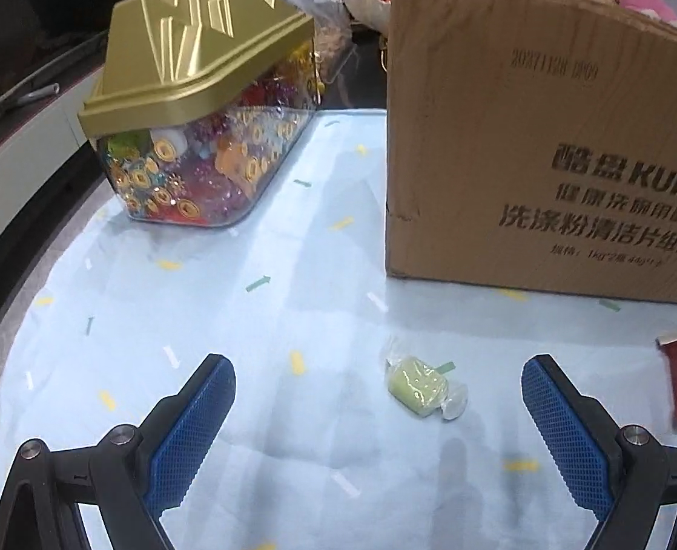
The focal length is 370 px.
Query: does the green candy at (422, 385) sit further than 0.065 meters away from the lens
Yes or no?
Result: Yes.
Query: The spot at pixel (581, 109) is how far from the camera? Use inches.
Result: 4.1 inches.
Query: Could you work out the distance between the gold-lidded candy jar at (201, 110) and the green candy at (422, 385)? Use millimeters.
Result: 178 millimeters.
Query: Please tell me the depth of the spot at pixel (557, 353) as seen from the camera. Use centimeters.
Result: 16.3 centimeters.
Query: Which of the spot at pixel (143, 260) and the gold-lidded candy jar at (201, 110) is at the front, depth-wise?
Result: The gold-lidded candy jar at (201, 110).
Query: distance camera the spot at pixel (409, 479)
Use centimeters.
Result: 13.5 centimeters.
